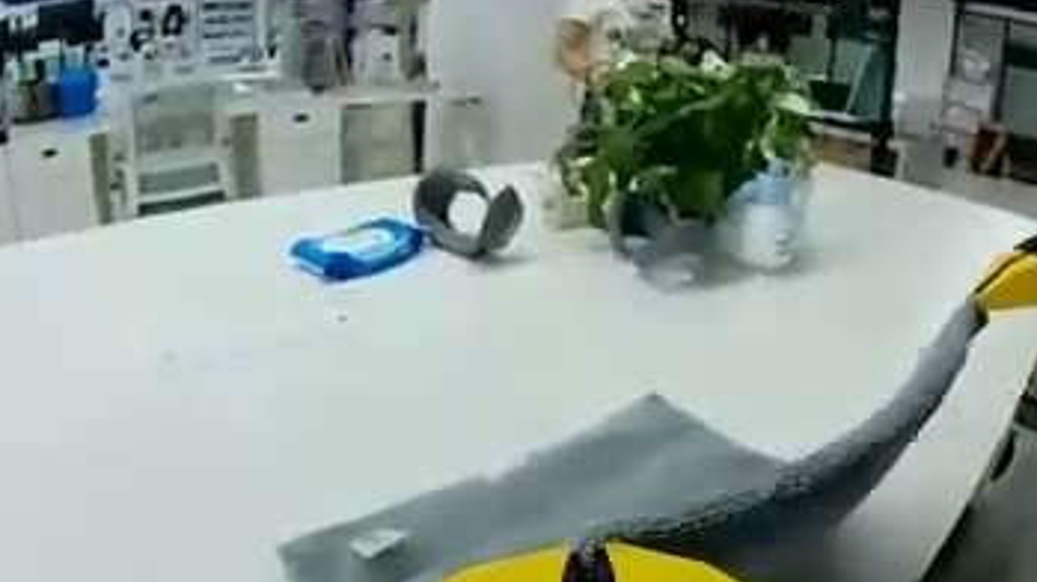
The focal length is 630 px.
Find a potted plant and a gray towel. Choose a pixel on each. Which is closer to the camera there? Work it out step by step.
Potted plant: at (675, 132), depth: about 86.9 cm
Gray towel: at (649, 476), depth: about 44.4 cm
Comparison: 44.4 < 86.9
Closer: gray towel
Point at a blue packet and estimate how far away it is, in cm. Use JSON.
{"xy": [378, 244], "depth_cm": 81.1}
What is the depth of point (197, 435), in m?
0.42
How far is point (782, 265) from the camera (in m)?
0.94
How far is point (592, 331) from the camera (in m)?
0.68
